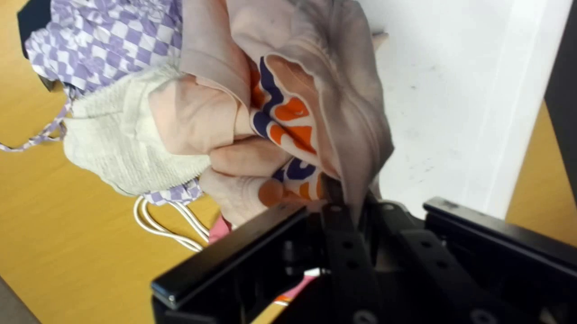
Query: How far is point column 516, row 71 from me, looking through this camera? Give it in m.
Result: The camera is 0.274 m from point column 516, row 71.
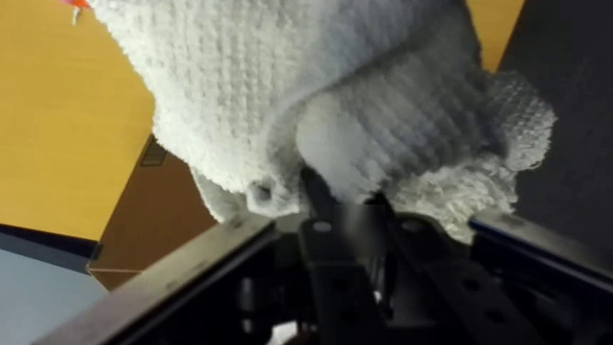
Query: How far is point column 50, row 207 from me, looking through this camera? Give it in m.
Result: The camera is 1.067 m from point column 50, row 207.
